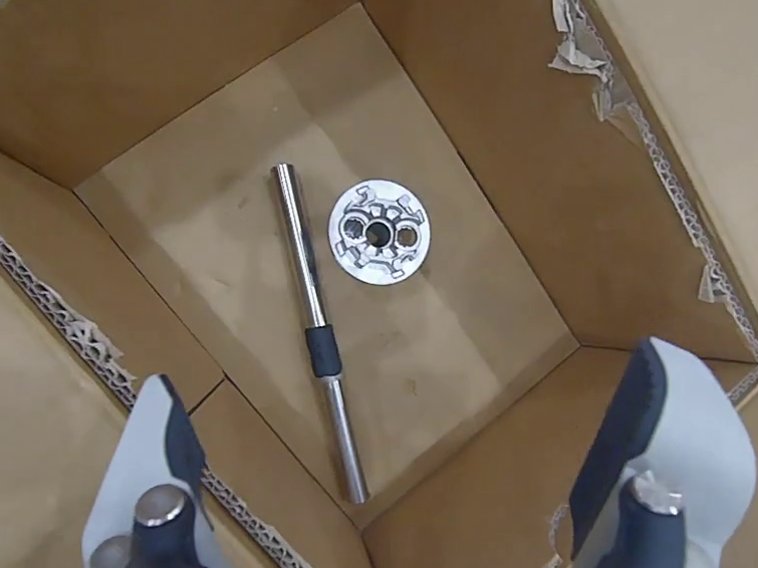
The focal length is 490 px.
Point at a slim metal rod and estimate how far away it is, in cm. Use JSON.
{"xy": [323, 352], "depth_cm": 31.2}
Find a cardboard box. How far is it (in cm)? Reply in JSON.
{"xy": [95, 17], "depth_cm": 18.0}
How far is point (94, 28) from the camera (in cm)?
18.4
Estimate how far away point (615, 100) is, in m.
0.20
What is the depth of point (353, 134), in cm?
31.6
